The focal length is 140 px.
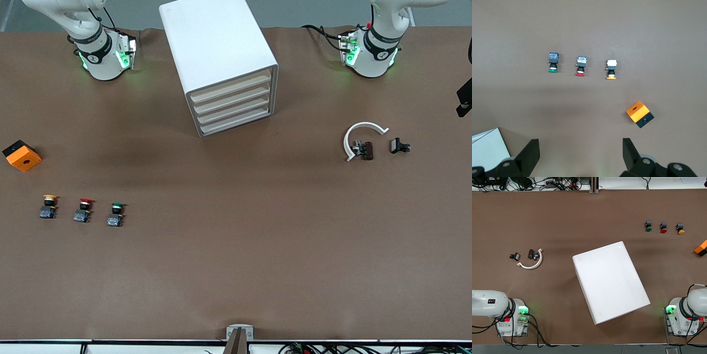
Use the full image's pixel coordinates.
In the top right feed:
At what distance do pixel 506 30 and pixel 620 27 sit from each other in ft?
1.527

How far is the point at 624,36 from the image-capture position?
0.574 m

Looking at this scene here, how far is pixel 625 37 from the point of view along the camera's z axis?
0.574 metres

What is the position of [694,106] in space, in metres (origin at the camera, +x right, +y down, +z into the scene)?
(0.454, 0.077, 0.613)

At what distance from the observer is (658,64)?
0.589 metres

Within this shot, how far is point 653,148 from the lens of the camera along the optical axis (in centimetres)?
65.2

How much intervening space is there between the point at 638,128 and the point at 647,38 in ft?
1.265

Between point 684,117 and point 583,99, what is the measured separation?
454mm

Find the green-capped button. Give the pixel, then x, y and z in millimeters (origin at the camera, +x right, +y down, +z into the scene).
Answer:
(553,62), at (-148, -105, 573)

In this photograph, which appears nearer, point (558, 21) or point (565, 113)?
point (558, 21)

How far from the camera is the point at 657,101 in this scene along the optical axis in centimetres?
61.5

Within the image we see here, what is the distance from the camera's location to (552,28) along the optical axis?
577 mm

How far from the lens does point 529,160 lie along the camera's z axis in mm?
126

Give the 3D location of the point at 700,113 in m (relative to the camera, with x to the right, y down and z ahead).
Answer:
(0.485, 0.108, 0.617)

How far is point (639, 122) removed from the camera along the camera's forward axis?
1.816 ft

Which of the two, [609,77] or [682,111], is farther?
[682,111]

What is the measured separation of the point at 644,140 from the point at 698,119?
25.3 centimetres
